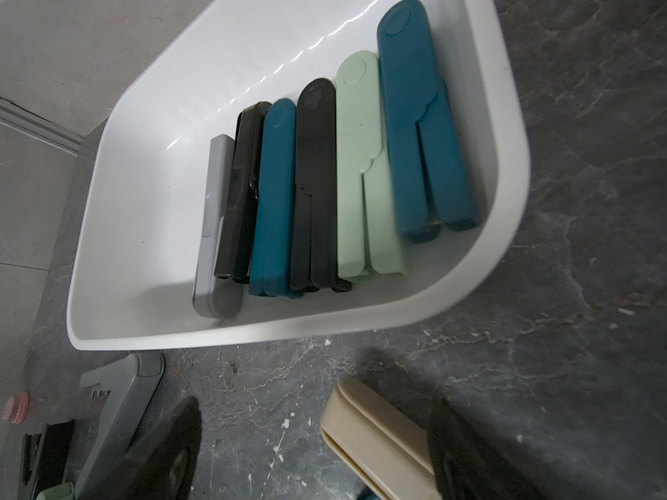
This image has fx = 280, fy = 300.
Lateral offset, tool tip to the white storage box at (252, 51) in centimetres? Roughly is fine. Answer in JSON. Use signs: + is right.
=> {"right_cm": -6}
How far ahead along the tool axis is the white storage box at (252, 51) from the TCP in centimetres? Roughly is fine. Answer in JSON.
=> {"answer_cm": 23}
in gripper-cam coordinates, is the white storage box at (252, 51) an up move or a down move? Answer in JSON.
=> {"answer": "up"}
